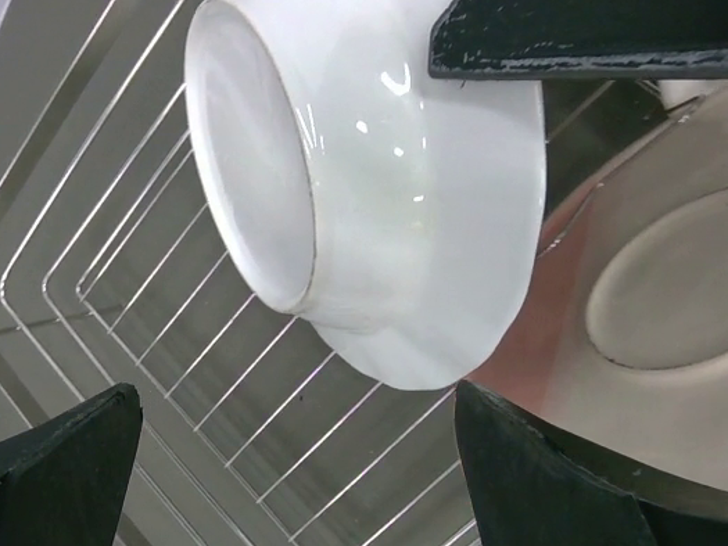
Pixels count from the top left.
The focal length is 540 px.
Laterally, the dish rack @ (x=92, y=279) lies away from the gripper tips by 0.147m to the left.
